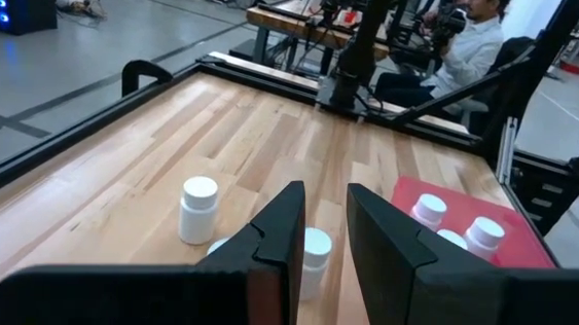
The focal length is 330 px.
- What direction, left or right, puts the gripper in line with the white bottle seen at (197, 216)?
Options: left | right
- left
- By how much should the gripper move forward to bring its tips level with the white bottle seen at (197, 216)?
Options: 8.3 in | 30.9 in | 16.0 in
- 8.3 in
